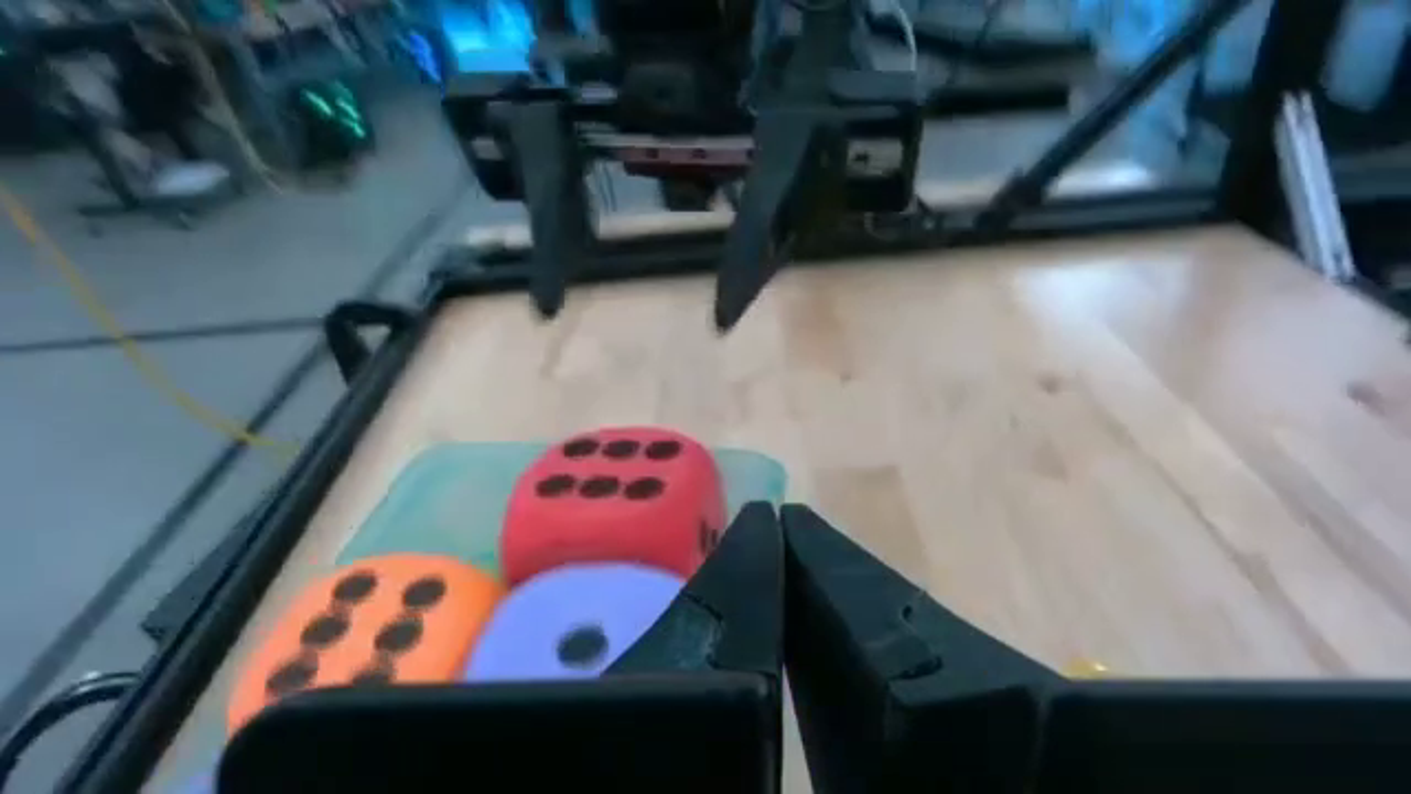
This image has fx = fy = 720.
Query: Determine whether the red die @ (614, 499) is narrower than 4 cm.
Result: no
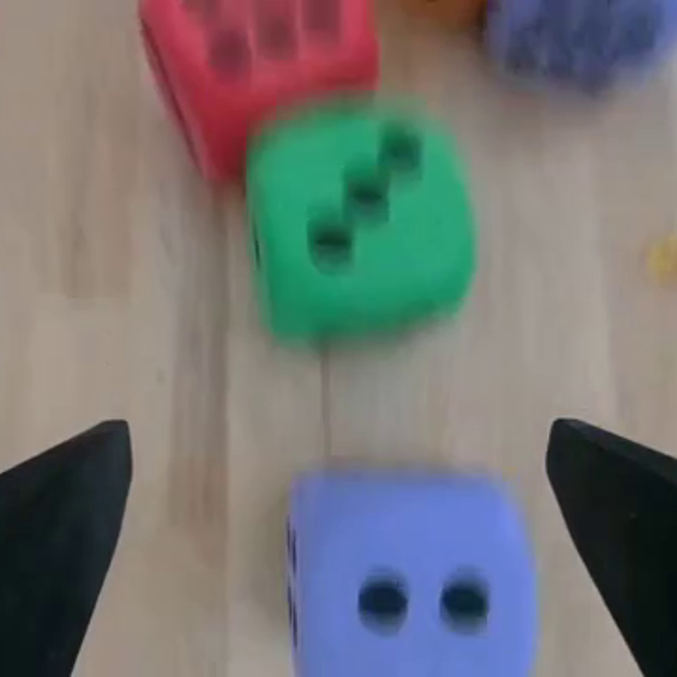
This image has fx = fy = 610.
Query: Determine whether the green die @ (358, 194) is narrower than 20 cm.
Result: yes
